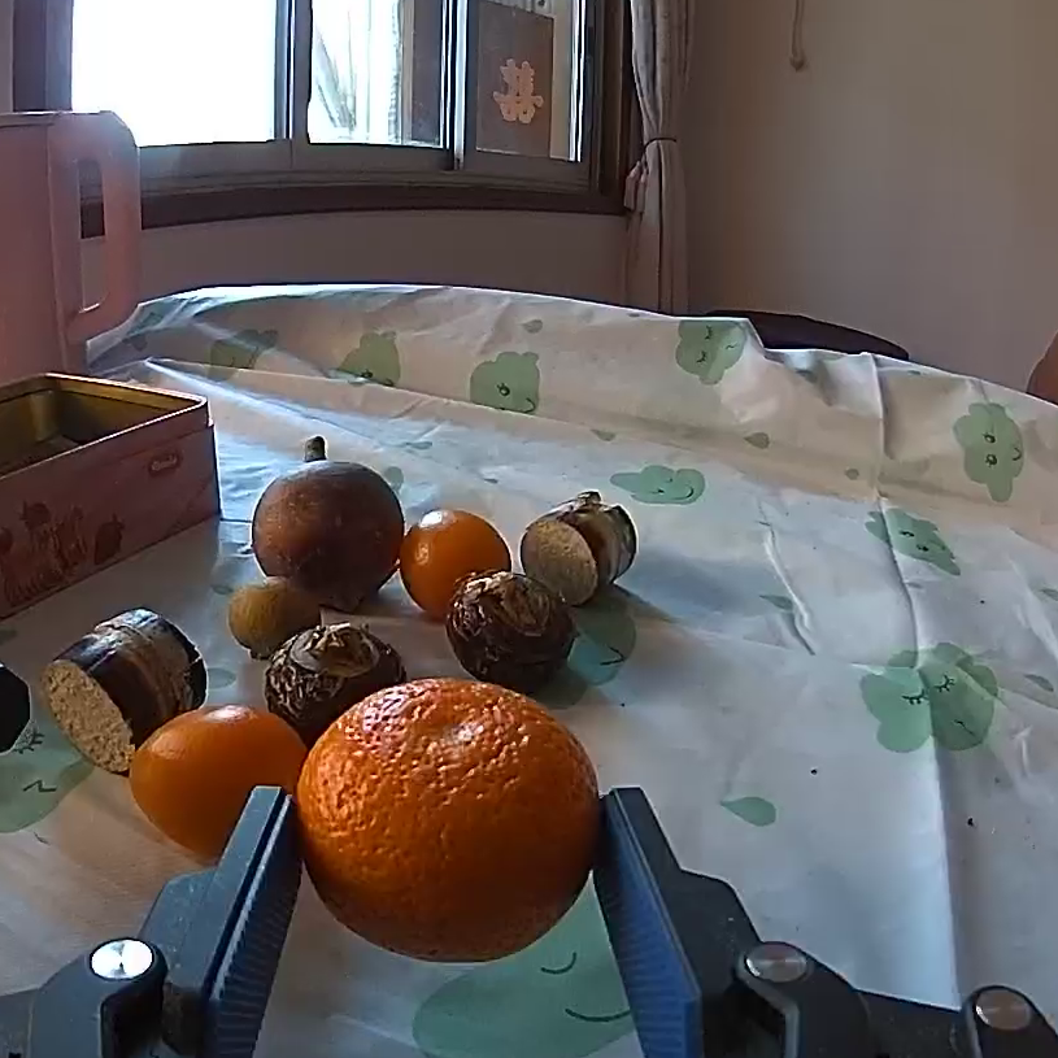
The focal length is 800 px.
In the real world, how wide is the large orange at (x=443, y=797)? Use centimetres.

4.1

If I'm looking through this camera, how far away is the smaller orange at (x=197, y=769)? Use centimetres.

15.4

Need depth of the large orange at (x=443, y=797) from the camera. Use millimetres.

101

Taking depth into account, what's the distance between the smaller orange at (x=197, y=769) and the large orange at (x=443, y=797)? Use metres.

0.073

